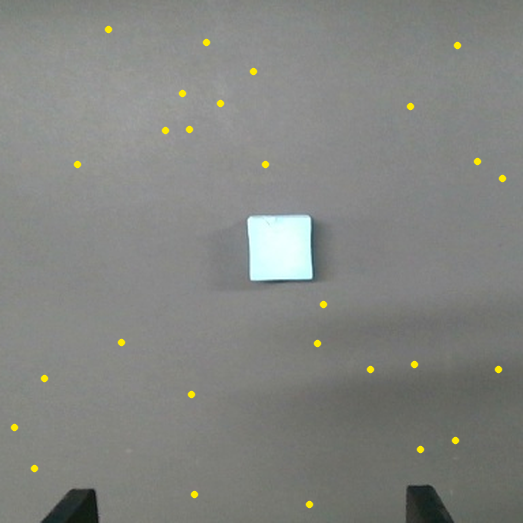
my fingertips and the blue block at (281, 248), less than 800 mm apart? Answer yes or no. Yes.
